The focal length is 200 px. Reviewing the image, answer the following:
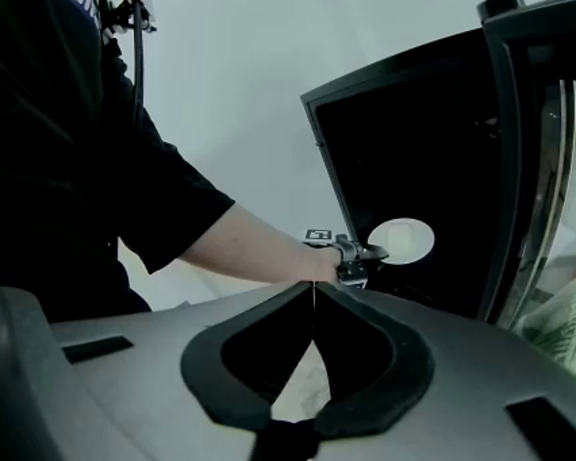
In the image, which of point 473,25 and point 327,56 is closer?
point 473,25

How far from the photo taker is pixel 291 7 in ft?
1.579

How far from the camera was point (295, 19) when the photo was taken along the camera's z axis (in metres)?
0.508

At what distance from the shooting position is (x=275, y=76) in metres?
0.588

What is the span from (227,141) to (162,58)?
35.2 cm

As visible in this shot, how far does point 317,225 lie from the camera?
2.883 feet

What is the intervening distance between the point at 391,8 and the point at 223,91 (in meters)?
0.639

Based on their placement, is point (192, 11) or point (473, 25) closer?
point (473, 25)

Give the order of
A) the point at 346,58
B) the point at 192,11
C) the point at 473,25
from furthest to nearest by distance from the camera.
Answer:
the point at 346,58 → the point at 192,11 → the point at 473,25

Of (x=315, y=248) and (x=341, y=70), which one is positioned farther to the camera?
(x=341, y=70)

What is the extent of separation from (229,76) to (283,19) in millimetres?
310

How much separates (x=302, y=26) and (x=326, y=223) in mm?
824

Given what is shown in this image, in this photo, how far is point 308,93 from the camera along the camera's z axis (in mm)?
327

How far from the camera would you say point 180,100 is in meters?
0.532

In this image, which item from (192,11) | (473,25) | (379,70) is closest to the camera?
(379,70)

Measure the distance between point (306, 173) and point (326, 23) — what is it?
0.637 meters

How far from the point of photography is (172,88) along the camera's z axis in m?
0.507

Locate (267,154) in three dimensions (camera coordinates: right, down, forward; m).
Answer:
(-0.079, -0.267, 0.695)

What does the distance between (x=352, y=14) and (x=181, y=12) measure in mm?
616

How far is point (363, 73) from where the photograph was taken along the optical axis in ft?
0.670

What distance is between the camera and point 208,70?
519 millimetres

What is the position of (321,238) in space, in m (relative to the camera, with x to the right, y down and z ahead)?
(0.063, 0.017, 0.395)

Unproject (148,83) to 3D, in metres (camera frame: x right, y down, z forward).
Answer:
(-0.457, -0.428, 0.474)
